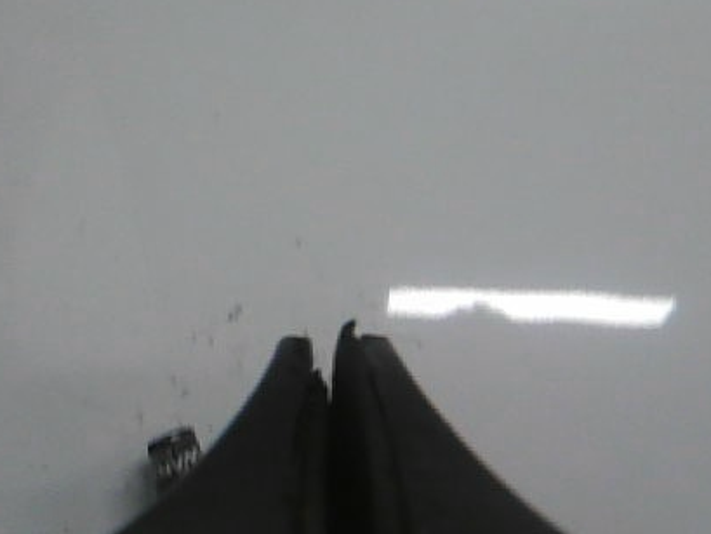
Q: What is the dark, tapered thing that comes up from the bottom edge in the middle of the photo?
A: The robot's gripper fingers
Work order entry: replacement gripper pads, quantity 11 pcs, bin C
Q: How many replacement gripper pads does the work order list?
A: 11 pcs
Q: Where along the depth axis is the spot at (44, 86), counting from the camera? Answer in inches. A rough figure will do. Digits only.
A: 15
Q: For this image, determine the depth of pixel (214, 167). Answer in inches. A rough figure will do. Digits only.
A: 15
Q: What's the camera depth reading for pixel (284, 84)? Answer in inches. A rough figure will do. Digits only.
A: 15
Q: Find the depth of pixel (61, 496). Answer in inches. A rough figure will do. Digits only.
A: 14
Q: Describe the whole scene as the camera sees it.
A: A dark gripper reaches up from the bottom of a blurry view of a plain, pale grey surface with a few dark specks. A small black object with whitish markings sits at the lower left, and a bright white horizontal strip shows on the right.
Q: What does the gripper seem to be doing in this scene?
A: It seems to be moving over a pale surface near a small dark object, perhaps to pick it up.
